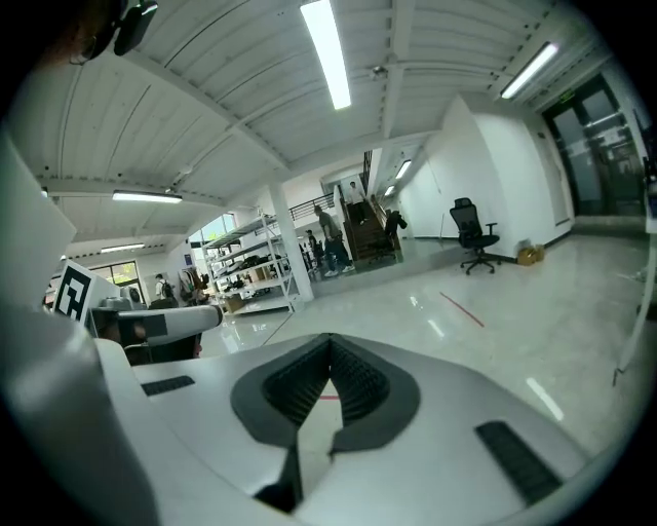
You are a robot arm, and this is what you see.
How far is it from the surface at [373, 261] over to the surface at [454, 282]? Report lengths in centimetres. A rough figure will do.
214 centimetres

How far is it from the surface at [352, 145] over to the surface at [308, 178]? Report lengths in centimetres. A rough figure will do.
554 centimetres

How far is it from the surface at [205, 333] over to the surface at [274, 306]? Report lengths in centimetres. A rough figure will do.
178 centimetres

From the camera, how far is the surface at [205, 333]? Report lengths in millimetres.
2686 millimetres

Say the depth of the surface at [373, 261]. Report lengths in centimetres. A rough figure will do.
389 centimetres

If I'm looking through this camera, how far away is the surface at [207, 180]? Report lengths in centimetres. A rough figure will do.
234 centimetres

